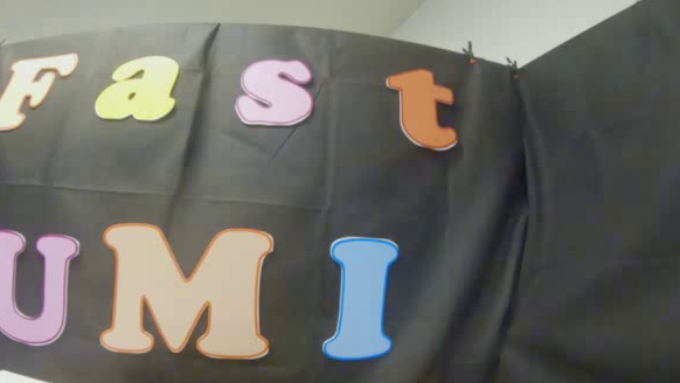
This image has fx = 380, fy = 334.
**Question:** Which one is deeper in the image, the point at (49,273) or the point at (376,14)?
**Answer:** From the camera's viewpoint, the farther of the point at (376,14) and the point at (49,273) is the point at (376,14).

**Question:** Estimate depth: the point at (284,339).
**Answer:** The camera sees the point at (284,339) at a depth of 741 mm.

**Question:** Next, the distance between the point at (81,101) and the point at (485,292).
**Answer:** The distance from the point at (81,101) to the point at (485,292) is 1208 mm.

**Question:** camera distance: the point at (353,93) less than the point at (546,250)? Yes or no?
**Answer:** no

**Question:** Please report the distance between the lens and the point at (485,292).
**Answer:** The distance between the lens and the point at (485,292) is 888 mm.

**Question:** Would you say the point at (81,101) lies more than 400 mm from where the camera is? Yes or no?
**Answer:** yes

